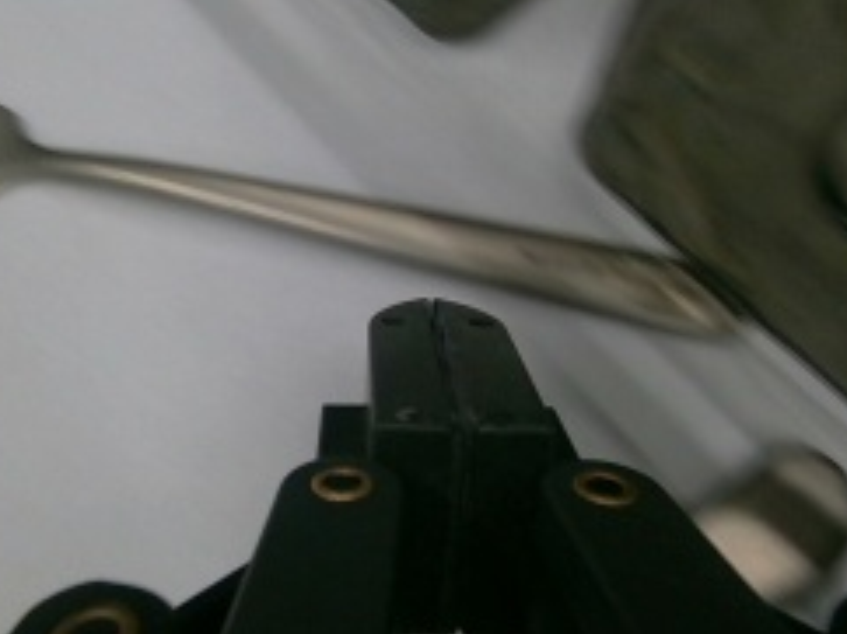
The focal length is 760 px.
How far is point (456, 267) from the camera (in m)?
0.13
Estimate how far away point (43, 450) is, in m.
0.12
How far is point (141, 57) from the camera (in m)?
0.15
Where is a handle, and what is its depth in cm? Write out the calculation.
Location: (607, 278)
Edge pixels: (137, 161), (728, 309)
Span in the image = √((728 − 137)² + (309 − 161)²) = 609 px
Physical span ≈ 10.6 cm
Depth = focal length × physical span / span in the image = 760 × 10.6 / 609 = 13.2 cm
